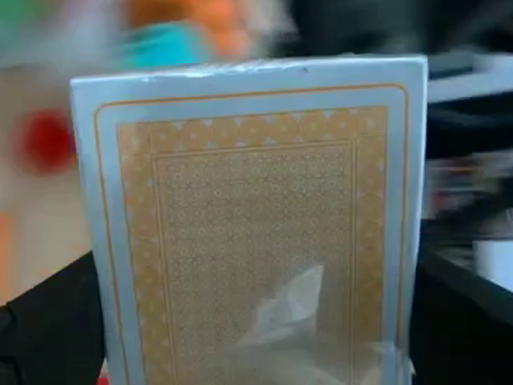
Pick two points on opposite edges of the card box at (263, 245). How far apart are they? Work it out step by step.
Real size ≈ 6.3 cm
Opposite edges: (93, 245), (418, 245)
Size in pixels = 418 − 93 = 325 px
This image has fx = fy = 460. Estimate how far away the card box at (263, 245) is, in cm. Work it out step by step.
Distance from the camera = focal length × real size ÷ size in pixels = 460 × 6.3 ÷ 325 = 8.9 cm
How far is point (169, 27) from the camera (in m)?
0.315
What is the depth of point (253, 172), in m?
0.085
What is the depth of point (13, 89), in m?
0.300
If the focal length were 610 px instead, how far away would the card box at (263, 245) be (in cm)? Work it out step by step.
Distance from the camera = focal length × real size ÷ size in pixels = 610 × 6.3 ÷ 325 = 11.8 cm
